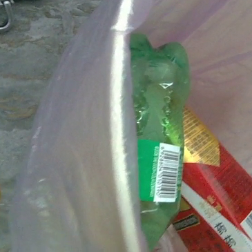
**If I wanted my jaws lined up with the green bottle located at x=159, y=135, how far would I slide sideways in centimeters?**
Right 1.6 centimeters

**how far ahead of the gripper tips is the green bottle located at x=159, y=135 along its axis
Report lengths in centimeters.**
Approximately 6.3 centimeters

